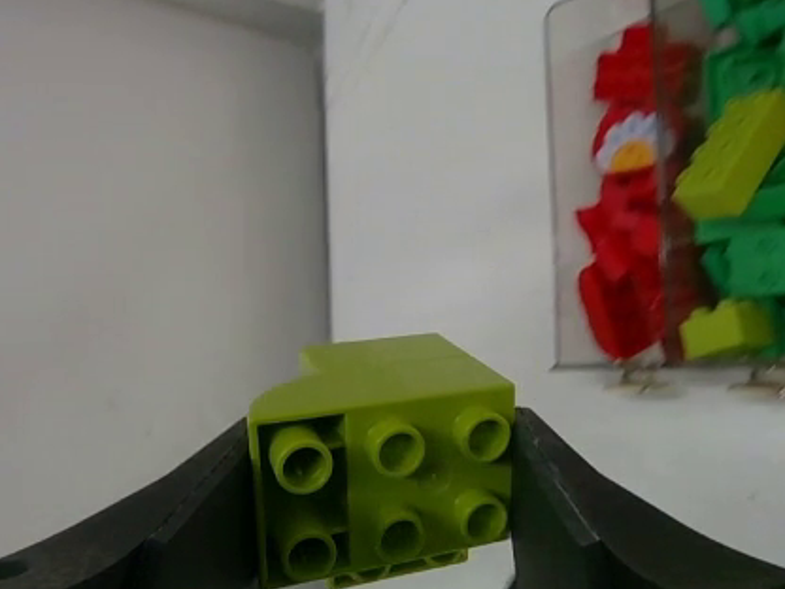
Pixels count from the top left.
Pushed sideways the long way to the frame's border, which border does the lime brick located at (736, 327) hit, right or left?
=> Left.
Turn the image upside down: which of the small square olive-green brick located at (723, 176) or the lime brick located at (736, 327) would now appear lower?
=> The small square olive-green brick.
